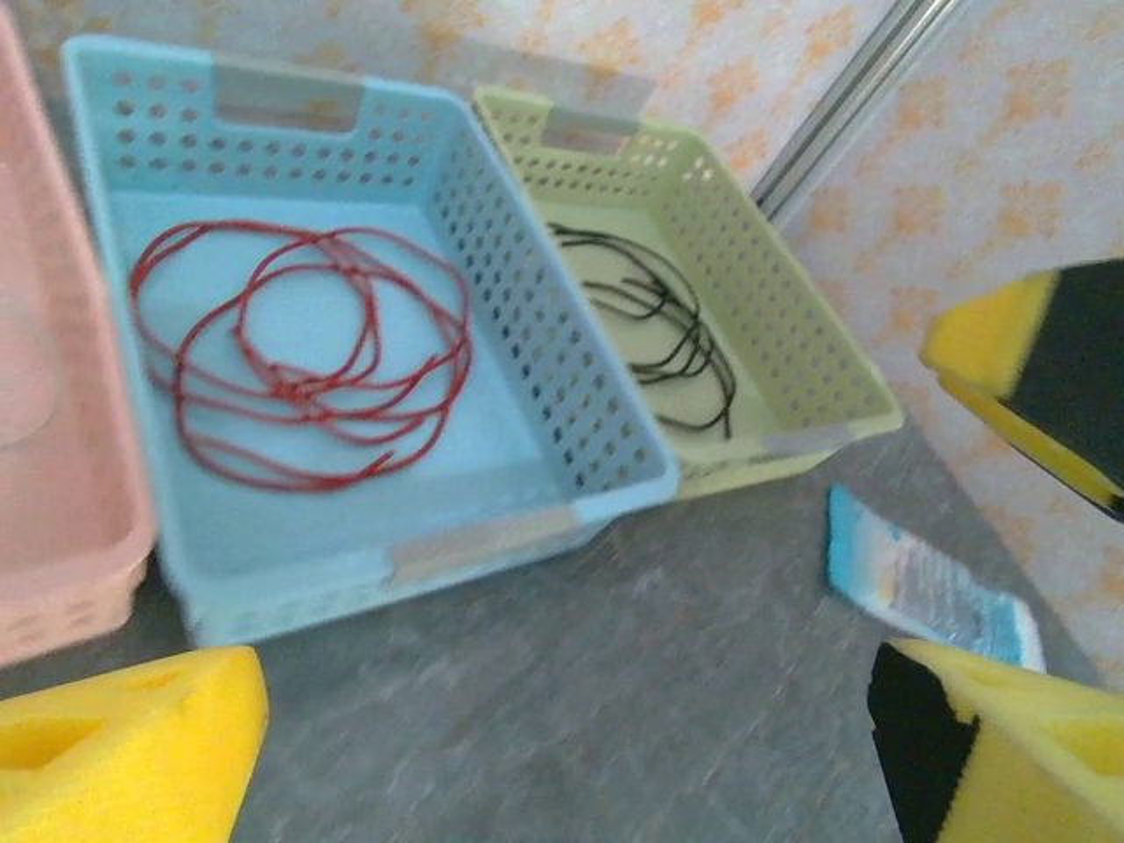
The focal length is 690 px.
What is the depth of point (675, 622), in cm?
37.3
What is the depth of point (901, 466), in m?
0.555
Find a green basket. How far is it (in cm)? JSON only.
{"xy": [645, 183], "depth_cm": 57.5}
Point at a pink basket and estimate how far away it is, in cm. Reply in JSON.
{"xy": [76, 510], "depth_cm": 27.4}
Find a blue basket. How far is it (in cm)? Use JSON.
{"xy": [552, 448], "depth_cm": 38.6}
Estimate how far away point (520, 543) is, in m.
0.259
